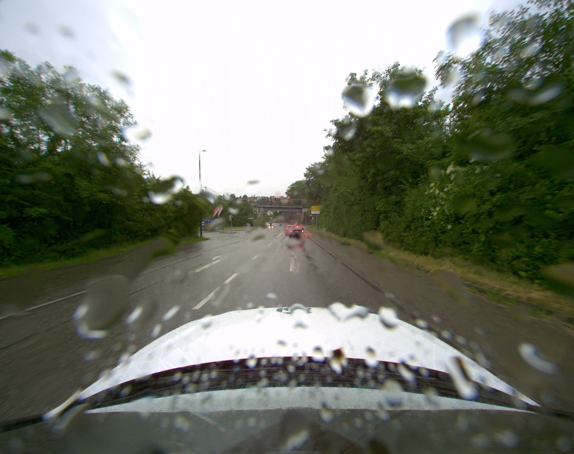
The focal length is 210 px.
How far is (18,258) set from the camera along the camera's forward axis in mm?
8391

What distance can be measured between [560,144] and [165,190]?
22018mm

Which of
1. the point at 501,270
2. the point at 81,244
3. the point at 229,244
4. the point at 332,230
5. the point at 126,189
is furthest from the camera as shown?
the point at 332,230

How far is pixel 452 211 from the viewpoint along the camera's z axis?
6.80m

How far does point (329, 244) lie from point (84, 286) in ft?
43.3

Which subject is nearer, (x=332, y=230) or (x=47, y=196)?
(x=47, y=196)

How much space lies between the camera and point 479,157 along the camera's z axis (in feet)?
21.0

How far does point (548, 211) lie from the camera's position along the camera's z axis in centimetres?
439

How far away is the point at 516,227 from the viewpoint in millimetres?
5360

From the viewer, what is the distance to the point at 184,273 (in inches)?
278

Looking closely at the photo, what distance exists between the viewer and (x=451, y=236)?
23.2 ft

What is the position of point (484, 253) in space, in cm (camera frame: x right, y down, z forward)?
(549, 78, 610)

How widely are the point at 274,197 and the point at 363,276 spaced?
114 feet

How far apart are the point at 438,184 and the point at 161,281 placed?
386 inches

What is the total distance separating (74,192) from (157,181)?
715cm

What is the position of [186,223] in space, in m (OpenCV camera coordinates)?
(-10.85, -0.25, 22.29)

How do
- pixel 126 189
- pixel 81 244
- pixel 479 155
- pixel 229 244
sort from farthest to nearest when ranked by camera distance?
pixel 229 244
pixel 126 189
pixel 81 244
pixel 479 155

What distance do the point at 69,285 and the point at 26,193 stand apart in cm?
609

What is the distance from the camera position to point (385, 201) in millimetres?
12120

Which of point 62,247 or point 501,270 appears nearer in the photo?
point 501,270

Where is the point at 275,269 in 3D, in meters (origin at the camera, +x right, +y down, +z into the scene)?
(-0.54, 1.49, 7.34)

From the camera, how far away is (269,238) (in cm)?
2320

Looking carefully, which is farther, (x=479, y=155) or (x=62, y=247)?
(x=62, y=247)
